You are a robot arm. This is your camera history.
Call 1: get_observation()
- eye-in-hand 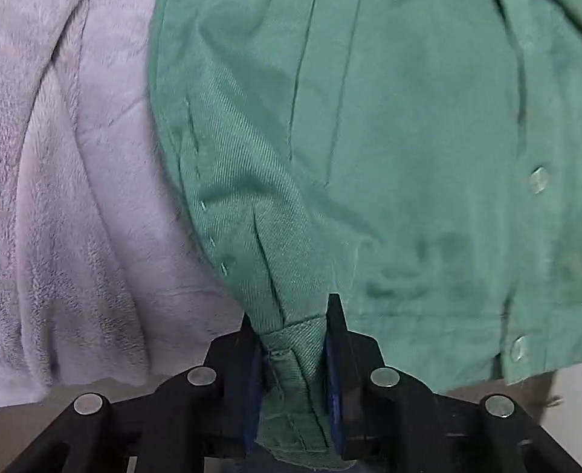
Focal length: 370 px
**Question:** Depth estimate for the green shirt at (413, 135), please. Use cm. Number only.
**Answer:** 16.1

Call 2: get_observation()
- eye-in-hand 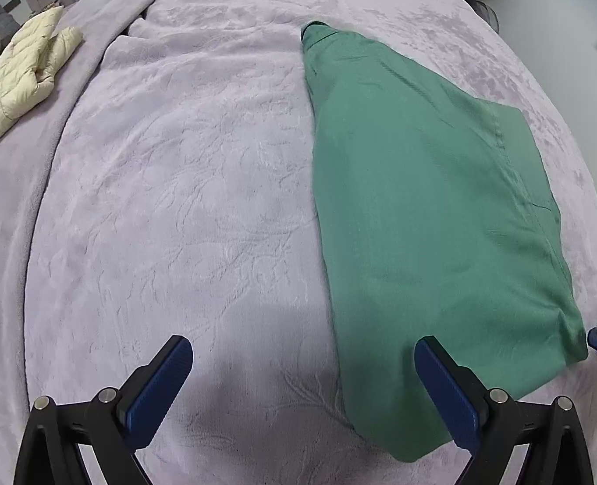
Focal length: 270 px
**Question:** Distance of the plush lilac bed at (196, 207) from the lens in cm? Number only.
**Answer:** 19.9

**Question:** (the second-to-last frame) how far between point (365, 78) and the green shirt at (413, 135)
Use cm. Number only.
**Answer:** 3.4

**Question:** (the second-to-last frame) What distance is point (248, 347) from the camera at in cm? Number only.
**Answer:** 9.1

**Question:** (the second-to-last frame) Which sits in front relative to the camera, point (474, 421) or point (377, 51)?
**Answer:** point (474, 421)

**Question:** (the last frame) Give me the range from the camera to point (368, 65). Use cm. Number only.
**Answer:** 18.8

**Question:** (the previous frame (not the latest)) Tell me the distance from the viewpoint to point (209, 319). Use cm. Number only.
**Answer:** 14.3

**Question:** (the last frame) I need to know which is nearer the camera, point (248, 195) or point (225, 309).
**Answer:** point (225, 309)

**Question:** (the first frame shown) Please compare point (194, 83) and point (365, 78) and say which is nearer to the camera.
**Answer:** point (194, 83)

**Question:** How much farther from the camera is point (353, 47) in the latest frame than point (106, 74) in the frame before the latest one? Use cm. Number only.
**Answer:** 7.3

